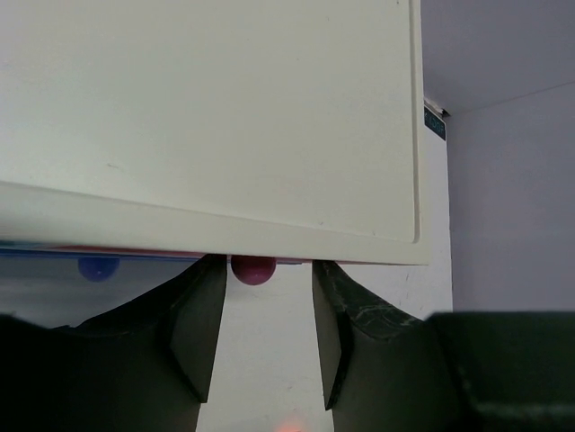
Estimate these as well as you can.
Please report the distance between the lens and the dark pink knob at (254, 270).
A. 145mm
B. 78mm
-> A
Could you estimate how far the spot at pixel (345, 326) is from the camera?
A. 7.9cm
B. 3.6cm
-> A
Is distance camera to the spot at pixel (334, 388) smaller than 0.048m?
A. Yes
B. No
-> B
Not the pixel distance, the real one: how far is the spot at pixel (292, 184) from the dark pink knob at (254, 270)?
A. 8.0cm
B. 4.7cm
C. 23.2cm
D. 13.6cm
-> B
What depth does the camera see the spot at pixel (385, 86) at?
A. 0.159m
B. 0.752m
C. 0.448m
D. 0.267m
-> A
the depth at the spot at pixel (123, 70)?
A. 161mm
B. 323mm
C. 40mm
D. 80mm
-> D
